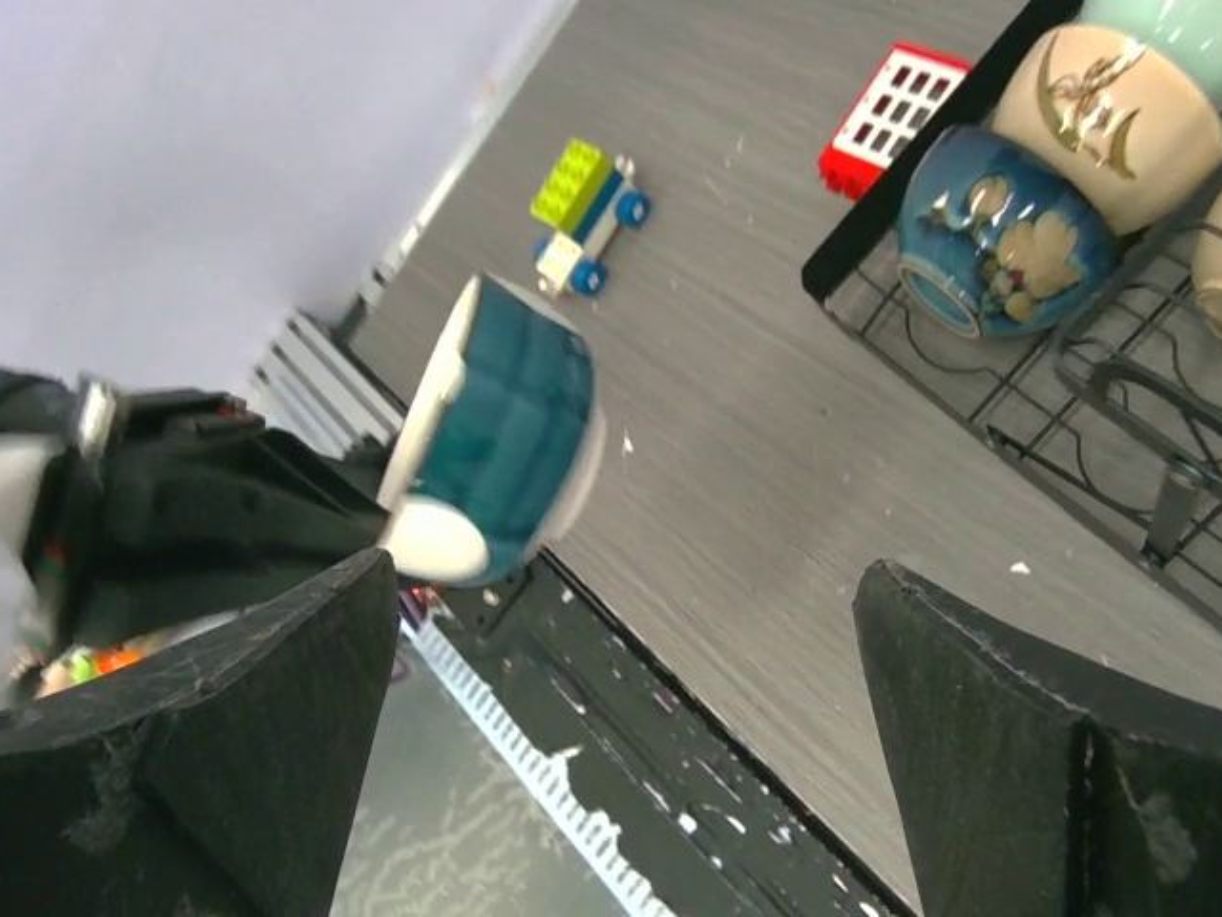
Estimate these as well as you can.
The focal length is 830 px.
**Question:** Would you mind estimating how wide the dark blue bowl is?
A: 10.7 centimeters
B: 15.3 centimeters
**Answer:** A: 10.7 centimeters

